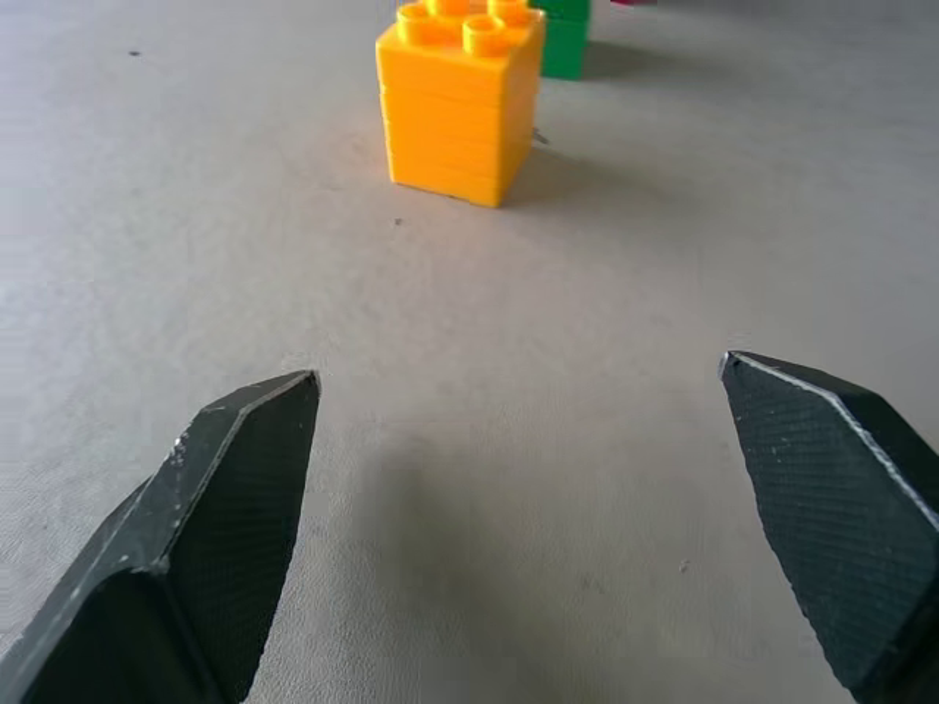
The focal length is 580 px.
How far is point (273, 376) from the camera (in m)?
0.125
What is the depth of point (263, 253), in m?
0.150
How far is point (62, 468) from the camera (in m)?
0.108
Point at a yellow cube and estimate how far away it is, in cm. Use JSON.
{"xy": [457, 100], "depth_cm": 14.1}
